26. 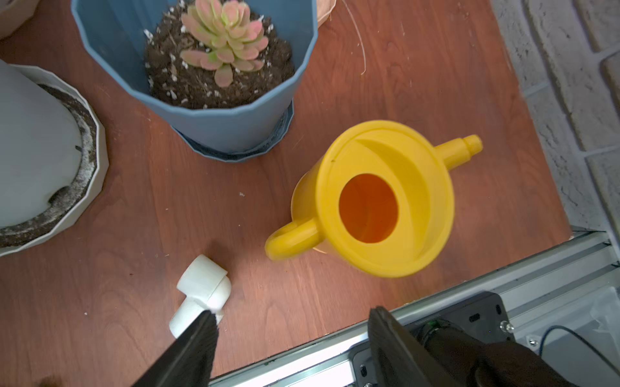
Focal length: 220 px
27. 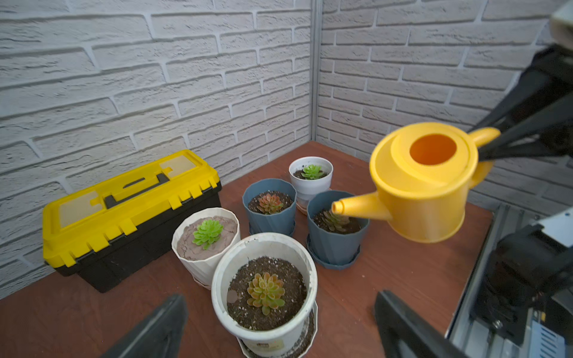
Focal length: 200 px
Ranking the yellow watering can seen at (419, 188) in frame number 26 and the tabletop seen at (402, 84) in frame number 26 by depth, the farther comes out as the tabletop.
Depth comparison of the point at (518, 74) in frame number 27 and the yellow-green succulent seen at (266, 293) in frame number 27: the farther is the point at (518, 74) in frame number 27.
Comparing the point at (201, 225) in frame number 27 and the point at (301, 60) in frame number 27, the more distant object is the point at (301, 60) in frame number 27.
